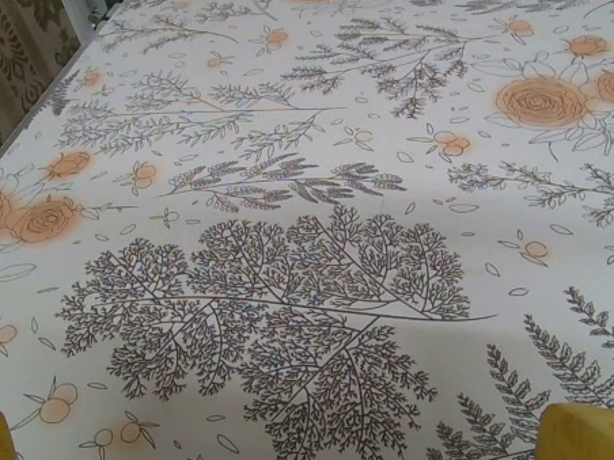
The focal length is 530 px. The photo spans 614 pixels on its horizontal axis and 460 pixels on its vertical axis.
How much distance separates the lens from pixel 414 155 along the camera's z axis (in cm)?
24.5

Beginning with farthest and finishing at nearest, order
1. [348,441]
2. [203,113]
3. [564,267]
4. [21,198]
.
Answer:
[203,113], [21,198], [564,267], [348,441]

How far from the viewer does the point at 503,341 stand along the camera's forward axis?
0.180m

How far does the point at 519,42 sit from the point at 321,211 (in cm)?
16.0

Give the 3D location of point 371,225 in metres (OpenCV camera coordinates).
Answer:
(0.026, -0.002, 0.219)

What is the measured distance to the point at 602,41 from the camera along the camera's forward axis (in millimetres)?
290

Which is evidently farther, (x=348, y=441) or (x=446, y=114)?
(x=446, y=114)

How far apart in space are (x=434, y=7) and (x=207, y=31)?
0.144m

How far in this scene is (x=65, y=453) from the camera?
16.5cm

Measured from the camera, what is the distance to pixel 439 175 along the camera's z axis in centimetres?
23.5

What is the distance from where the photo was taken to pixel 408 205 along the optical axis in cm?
22.4

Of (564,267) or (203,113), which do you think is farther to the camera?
(203,113)

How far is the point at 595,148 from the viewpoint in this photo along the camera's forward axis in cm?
23.7

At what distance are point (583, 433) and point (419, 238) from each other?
0.132m

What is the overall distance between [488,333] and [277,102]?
16.3 centimetres

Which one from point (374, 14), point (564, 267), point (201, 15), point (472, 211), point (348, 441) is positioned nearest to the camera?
point (348, 441)

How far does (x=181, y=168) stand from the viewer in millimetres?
254

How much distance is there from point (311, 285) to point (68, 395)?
0.316 ft

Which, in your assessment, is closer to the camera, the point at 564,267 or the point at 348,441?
the point at 348,441

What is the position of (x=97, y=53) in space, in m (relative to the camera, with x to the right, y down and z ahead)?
(-0.140, -0.118, 0.342)

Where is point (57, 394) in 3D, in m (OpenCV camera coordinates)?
(-0.088, 0.058, 0.179)

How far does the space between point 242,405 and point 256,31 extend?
247 mm

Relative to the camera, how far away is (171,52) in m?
0.331
